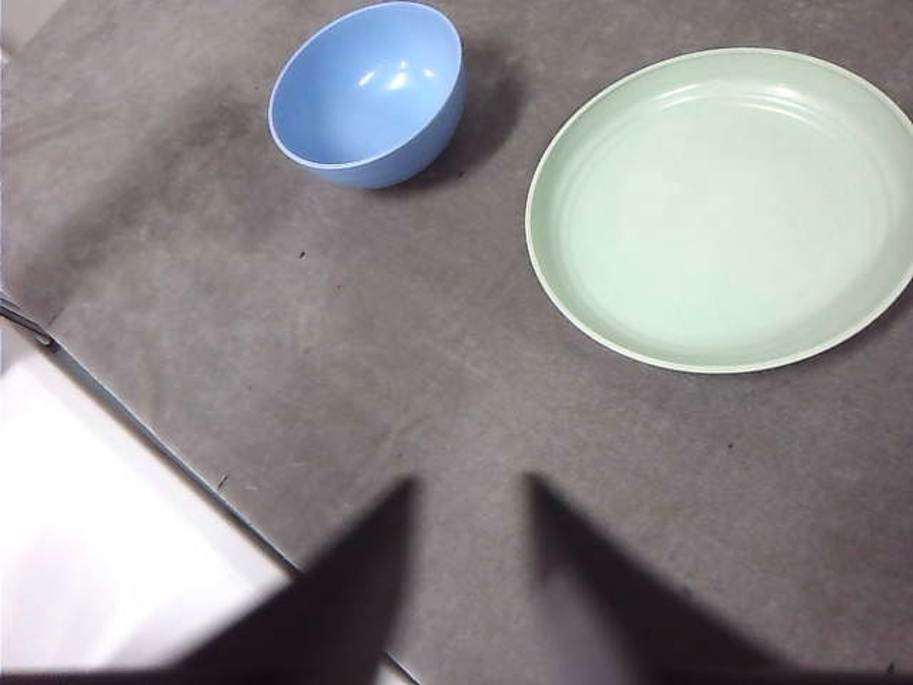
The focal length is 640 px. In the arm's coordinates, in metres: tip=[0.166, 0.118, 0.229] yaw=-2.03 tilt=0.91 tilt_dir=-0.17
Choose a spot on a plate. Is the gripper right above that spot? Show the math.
Plate: at (723, 207)
Spot straight below the gripper: (620, 606)
Gap right in the picture ~ 0.080 m
Gap up in the picture ~ 0.202 m
Picture right, in the arm's axes = (cos(yaw), sin(yaw)) = (cos(-2.03), sin(-2.03)) = (-0.443, -0.896)
Picture up, in the arm's axes = (-sin(yaw), cos(yaw)) = (0.896, -0.443)
Move = gap right * picture right + gap up * picture up = 0.080 * (-0.443, -0.896) + 0.202 * (0.896, -0.443) = (0.146, -0.161) m
New position = tip + move = (0.166, 0.118) + (0.146, -0.161) = (0.312, -0.043) m
Length of the move = sqrt(0.146**2 + (-0.161)**2) = 0.217 m
Lined up (within 0.02 m)? 0.217 >= 0.02, so no
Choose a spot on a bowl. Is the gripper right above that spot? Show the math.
Bowl: at (368, 93)
Spot straight below the gripper: (620, 606)
Gap right in the picture ~ -0.138 m
Gap up in the picture ~ 0.345 m
Picture right, in the arm's axes = (cos(yaw), sin(yaw)) = (cos(-2.03), sin(-2.03)) = (-0.443, -0.896)
Picture up, in the arm's axes = (-sin(yaw), cos(yaw)) = (0.896, -0.443)
Move = gap right * picture right + gap up * picture up = -0.138 * (-0.443, -0.896) + 0.345 * (0.896, -0.443) = (0.370, -0.029) m
New position = tip + move = (0.166, 0.118) + (0.370, -0.029) = (0.536, 0.089) m
Length of the move = sqrt(0.370**2 + (-0.029)**2) = 0.371 m
Lined up (within 0.02 m)? 0.371 >= 0.02, so no
